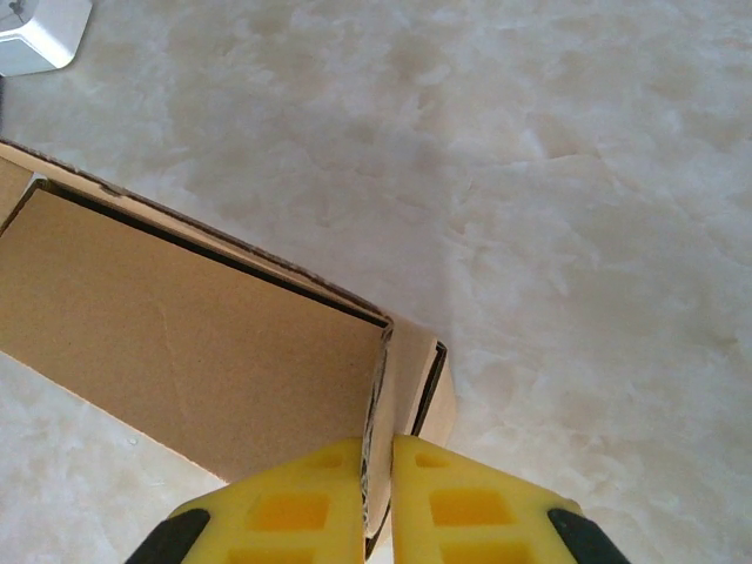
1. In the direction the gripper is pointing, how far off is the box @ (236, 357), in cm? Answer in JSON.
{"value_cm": 3.0}
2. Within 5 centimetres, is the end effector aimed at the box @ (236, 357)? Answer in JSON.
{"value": true}
